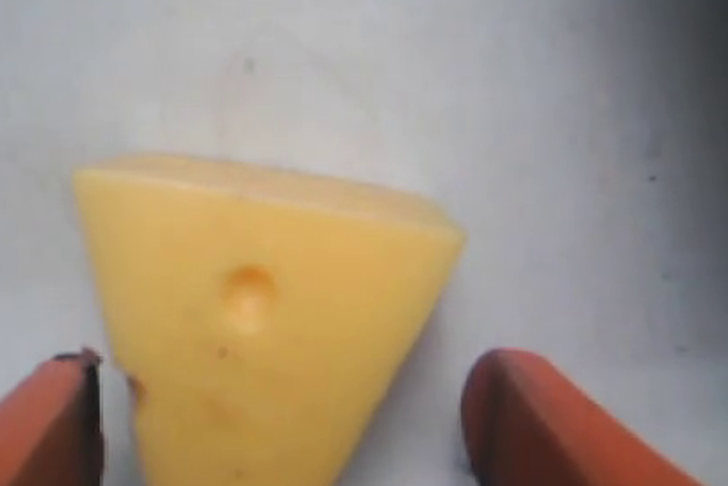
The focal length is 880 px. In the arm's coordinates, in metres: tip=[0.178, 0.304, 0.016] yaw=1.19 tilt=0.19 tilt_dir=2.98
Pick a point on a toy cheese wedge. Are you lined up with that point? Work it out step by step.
Toy cheese wedge: pixel (258, 362)
Spot straight below the gripper: (295, 414)
Error right in the image ≈ -0.004 m
Error up in the image ≈ 0.010 m
Image right, in the arm's axes = (cos(yaw), sin(yaw)) = (cos(1.19), sin(1.19)) = (0.372, 0.928)
Image up, in the arm's axes = (-sin(yaw), cos(yaw)) = (-0.928, 0.372)
Move = error right · image right + error up · image up = -0.004 · (0.372, 0.928) + 0.010 · (-0.928, 0.372) = (-0.011, 0.000) m
New position = tip + move = (0.178, 0.304) + (-0.011, 0.000) = (0.167, 0.304) m
Length of the move = √((-0.011)² + 0.000²) = 0.011 m
Lined up (within 0.02 m)? 0.011 < 0.02, so yes
